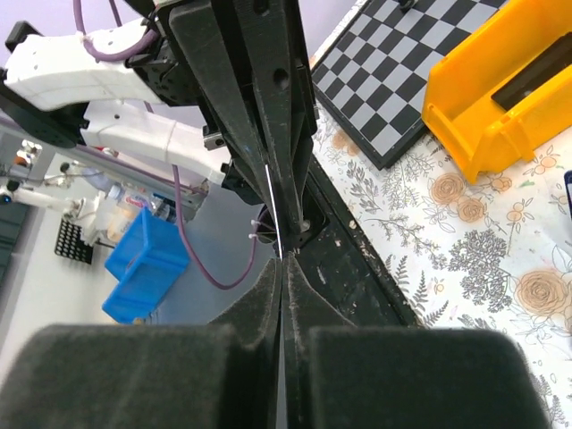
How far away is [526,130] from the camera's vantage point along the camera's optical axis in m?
0.317

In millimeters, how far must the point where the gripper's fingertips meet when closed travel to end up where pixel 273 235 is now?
460

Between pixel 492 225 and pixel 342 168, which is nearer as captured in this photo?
pixel 492 225

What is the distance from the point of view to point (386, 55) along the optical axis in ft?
1.741

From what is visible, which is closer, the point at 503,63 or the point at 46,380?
the point at 46,380

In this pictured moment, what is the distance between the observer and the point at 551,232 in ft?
1.038

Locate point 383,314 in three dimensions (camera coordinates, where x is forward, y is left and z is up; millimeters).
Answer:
(413, -115, -113)

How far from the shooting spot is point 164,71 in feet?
0.987

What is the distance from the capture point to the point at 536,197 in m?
0.336

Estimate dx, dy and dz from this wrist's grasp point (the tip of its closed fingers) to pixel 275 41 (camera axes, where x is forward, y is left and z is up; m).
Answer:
(0.019, 0.004, 0.105)

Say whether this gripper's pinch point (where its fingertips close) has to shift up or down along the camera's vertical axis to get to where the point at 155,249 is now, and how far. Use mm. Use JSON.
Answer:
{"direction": "down", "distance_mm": 47}

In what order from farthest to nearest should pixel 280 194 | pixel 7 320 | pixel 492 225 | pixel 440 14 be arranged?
pixel 7 320 > pixel 440 14 > pixel 492 225 > pixel 280 194

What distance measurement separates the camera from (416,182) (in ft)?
1.442

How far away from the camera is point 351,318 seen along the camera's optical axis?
44.1 cm

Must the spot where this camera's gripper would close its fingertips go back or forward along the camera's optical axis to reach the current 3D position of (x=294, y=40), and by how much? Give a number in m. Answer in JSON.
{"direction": "forward", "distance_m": 0.049}

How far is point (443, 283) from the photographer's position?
371 millimetres

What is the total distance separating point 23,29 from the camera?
0.379 metres

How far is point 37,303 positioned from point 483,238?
2.647 metres

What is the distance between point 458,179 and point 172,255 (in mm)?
603

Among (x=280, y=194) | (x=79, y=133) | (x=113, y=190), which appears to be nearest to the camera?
(x=280, y=194)

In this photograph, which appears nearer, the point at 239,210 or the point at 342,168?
the point at 342,168

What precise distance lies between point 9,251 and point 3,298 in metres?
0.310

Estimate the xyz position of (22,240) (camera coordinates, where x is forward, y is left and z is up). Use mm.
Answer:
(2335, 1778, -153)

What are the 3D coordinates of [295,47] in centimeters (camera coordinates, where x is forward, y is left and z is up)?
(20.0, -0.5, 9.8)

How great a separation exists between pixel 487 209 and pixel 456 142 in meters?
0.078

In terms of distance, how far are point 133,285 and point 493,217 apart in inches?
27.96

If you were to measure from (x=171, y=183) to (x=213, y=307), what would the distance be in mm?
329
